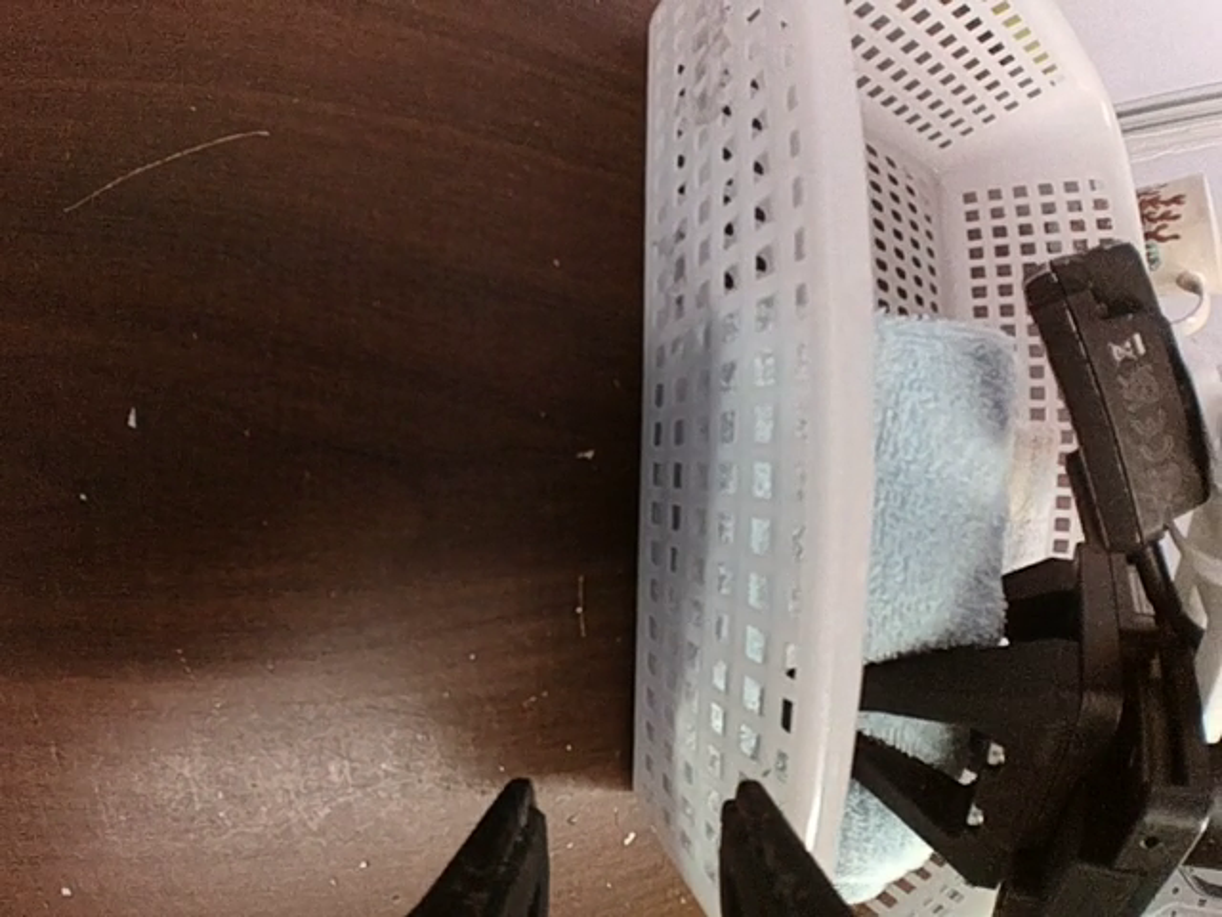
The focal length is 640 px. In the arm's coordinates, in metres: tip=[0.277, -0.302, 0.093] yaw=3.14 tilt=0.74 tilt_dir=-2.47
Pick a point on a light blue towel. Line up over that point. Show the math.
Light blue towel: pixel (944, 373)
Where the gripper would land: (450, 676)
Gap right in the picture ≈ 0.095 m
Gap up in the picture ≈ 0.080 m
Picture right, in the arm's axes = (cos(yaw), sin(yaw)) = (cos(3.14), sin(3.14)) = (-1.000, 0.002)
Picture up, in the arm's axes = (-sin(yaw), cos(yaw)) = (-0.002, -1.000)
Move = gap right * picture right + gap up * picture up = 0.095 * (-1.000, 0.002) + 0.080 * (-0.002, -1.000) = (-0.095, -0.080) m
Target = tip + move = (0.277, -0.302) + (-0.095, -0.080) = (0.182, -0.382) m
Length of the move = sqrt((-0.095)^2 + (-0.080)^2) = 0.124 m
Lined up before the move (within 0.02 m)? 0.124 >= 0.02, so no
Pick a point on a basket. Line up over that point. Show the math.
Basket: pixel (829, 100)
Where the gripper would land: (450, 676)
Gap right in the picture ≈ 0.025 m
Gap up in the picture ≈ 0.116 m
Picture right, in the arm's axes = (cos(yaw), sin(yaw)) = (cos(3.14), sin(3.14)) = (-1.000, 0.002)
Picture up, in the arm's axes = (-sin(yaw), cos(yaw)) = (-0.002, -1.000)
Move = gap right * picture right + gap up * picture up = 0.025 * (-1.000, 0.002) + 0.116 * (-0.002, -1.000) = (-0.025, -0.116) m
Target = tip + move = (0.277, -0.302) + (-0.025, -0.116) = (0.252, -0.418) m
Length of the move = sqrt((-0.025)^2 + (-0.116)^2) = 0.119 m
Lined up before the move (within 0.02 m)? 0.119 >= 0.02, so no
